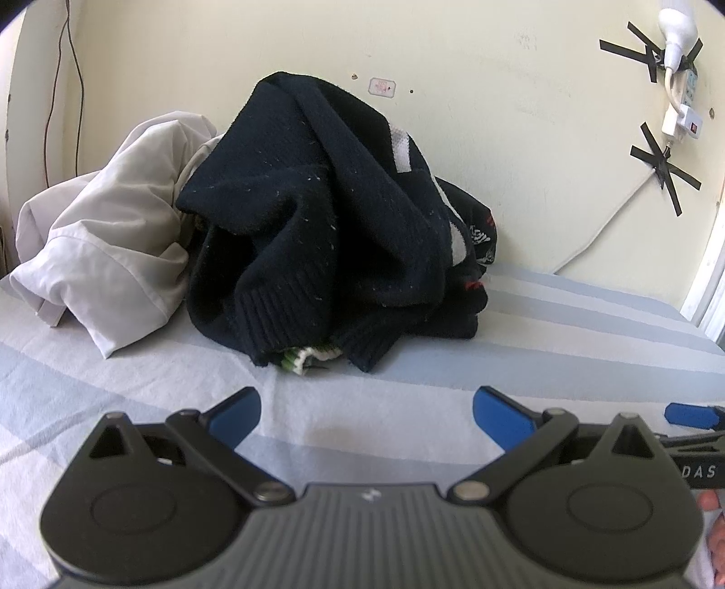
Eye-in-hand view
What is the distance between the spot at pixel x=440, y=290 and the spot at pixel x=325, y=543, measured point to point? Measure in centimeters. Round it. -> 18 cm
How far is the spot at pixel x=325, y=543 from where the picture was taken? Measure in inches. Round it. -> 2 in
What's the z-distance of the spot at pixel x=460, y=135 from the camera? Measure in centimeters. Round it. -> 40 cm
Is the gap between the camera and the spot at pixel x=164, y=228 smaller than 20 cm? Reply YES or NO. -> NO
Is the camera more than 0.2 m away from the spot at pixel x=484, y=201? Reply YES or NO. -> YES
